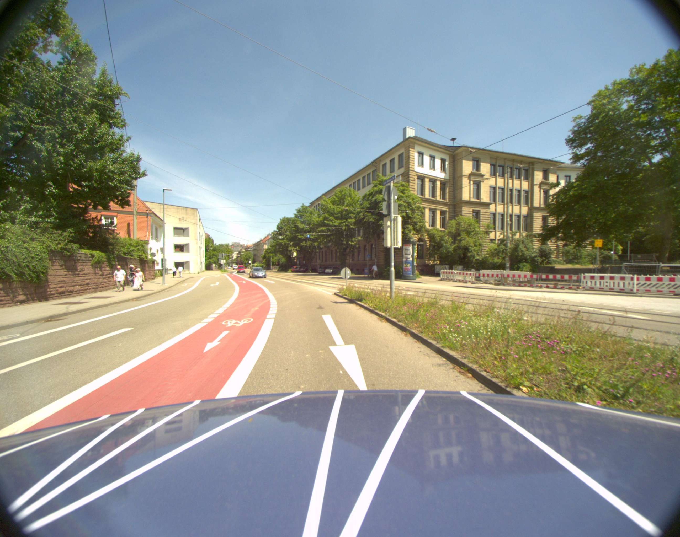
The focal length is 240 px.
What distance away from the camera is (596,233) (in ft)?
78.1

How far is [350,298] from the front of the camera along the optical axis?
10434 mm

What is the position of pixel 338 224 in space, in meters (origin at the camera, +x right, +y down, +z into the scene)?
(-0.41, -7.16, 36.25)

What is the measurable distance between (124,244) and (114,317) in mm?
15145

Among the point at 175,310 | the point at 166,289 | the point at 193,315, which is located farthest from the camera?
the point at 166,289

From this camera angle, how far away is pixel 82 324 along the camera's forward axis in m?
7.72

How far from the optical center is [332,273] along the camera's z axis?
44945 millimetres

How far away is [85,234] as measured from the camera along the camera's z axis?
17.6 metres

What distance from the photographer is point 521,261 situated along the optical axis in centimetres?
2527

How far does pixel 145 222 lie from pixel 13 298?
22105 mm

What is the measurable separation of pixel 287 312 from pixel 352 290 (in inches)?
136

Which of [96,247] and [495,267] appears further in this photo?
[495,267]

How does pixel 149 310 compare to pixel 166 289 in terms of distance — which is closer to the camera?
pixel 149 310

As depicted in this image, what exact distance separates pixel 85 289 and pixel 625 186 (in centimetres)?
4487

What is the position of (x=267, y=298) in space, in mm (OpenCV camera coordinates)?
(-3909, 1468, 12705)

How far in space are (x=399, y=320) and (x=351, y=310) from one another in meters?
2.46

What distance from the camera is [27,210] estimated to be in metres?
12.8

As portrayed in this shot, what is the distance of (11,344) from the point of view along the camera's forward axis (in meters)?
5.82

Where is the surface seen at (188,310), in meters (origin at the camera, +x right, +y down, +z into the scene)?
(-6.30, 1.62, 9.81)

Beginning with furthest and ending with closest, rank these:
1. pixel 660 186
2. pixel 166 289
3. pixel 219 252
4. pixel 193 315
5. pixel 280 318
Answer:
pixel 219 252 → pixel 660 186 → pixel 166 289 → pixel 193 315 → pixel 280 318

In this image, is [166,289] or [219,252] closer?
[166,289]

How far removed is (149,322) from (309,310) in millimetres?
5263

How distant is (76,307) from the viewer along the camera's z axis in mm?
10389
